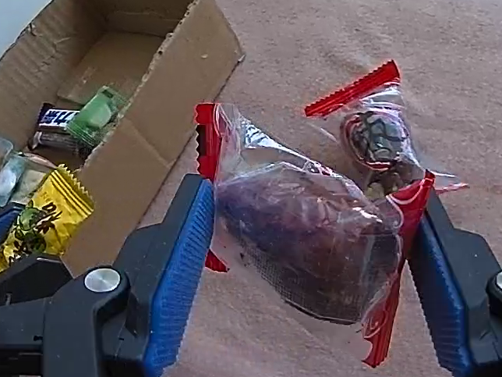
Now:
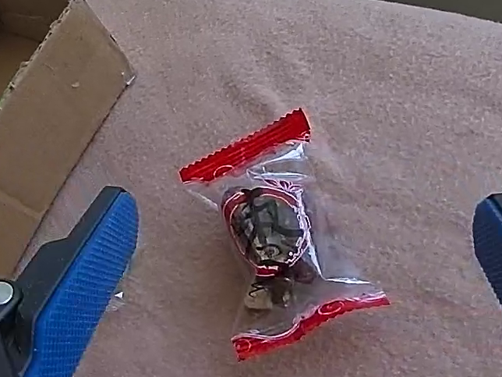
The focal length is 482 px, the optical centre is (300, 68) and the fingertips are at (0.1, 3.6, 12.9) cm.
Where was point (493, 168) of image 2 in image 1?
out of view
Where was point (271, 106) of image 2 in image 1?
[364, 67]
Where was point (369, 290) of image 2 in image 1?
[454, 182]
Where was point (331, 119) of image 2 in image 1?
[411, 73]
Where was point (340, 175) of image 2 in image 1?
[421, 110]
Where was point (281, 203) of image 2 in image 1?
[387, 120]
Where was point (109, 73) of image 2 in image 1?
[227, 50]
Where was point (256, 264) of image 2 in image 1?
[373, 162]
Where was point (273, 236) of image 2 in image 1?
[384, 142]
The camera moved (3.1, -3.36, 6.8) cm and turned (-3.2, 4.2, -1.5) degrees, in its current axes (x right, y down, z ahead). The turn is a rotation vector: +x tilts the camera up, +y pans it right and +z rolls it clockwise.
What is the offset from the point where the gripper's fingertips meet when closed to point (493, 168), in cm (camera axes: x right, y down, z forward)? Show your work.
Match in image 1: out of view, so can't triangulate
Estimated depth ≈ 17.8 cm
Right of the camera ≈ 7.7 cm
Down from the camera ≈ 4.0 cm
From the fingertips = (right, down, depth) - fingertips = (7.7, 4.0, 17.8) - (0.1, 3.6, 12.9) = (7.6, 0.4, 4.9) cm
Between the fingers? no
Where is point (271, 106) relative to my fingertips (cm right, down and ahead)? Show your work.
Match in image 1: (364, 67)
Lens distortion: small
With the camera's turn undone = (364, 67) rotated by (3.2, -4.2, 1.5) degrees = (329, 41)
Shift in y = 41 - 106 = -65 px
Pixels from centre = 41 - 68 = -27 px
Depth = (focal length * move down - pixels from centre * move ahead) / shift = (482 * (-3.36) - (-27) * 6.8) / (-65) = (-1619.52 - (-183.6)) / (-65) = -1435.92 / (-65) = 22.1 cm
Right of the camera = (x - centre x) * depth / focal length = (271 - 300) * 22.1 / 482 = -1.3 cm
Down from the camera = (y - centre y) * depth / focal length = (106 - 68) * 22.1 / 482 = 1.7 cm
From the fingertips = (right, down, depth) - fingertips = (-1.3, 1.7, 22.1) - (0.1, 3.6, 12.9) = (-1.4, -1.9, 9.2) cm
Between the fingers? no
